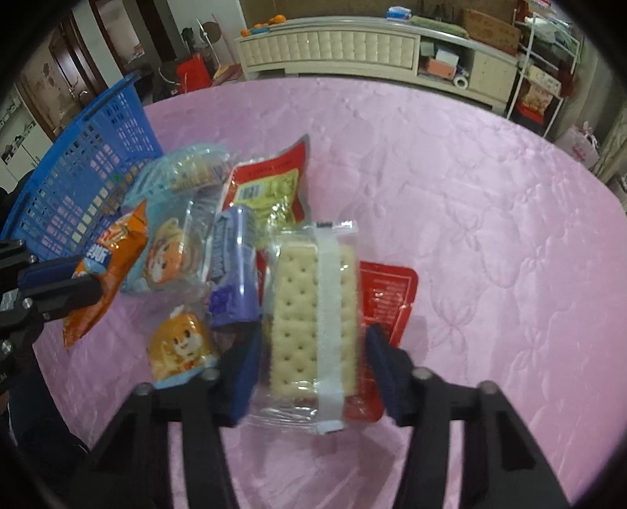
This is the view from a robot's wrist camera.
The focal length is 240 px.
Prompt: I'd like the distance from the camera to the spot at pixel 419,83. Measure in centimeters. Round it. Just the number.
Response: 97

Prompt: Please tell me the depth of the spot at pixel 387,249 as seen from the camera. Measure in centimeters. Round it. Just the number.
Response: 14

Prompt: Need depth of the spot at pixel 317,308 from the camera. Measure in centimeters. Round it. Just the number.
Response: 9

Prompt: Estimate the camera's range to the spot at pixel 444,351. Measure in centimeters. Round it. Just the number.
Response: 11

